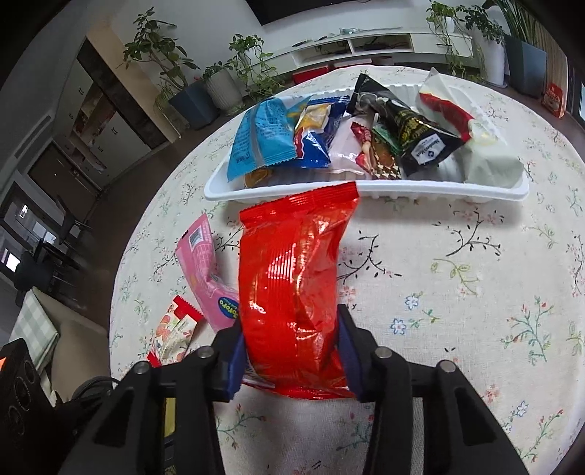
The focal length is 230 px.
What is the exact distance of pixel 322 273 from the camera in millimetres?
101

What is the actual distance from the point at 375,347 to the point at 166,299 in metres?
0.198

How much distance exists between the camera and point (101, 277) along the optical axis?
1.529m

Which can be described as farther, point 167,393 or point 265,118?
point 265,118

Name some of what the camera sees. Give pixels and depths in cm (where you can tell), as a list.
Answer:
- black pouch [406,124]: 13.3 cm
- light blue packet [261,135]: 16.9 cm
- white tray [402,192]
- red snack bag [293,285]: 9.1 cm

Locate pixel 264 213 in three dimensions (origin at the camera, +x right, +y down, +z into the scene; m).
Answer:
(-0.016, -0.022, 0.122)

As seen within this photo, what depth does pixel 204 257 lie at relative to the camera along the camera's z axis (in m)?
0.162

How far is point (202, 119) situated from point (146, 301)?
8.906 feet

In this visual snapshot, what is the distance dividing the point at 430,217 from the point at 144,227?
0.376m

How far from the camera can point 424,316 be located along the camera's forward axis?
0.108 metres

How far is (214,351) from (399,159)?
18.1 cm

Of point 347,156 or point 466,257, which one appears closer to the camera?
point 466,257

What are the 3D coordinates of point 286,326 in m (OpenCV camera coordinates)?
(-0.003, 0.030, 0.089)

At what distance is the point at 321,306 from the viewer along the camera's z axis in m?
0.095

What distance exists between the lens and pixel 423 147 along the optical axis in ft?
0.423

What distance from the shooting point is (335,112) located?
208 millimetres

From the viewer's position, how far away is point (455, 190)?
106 mm
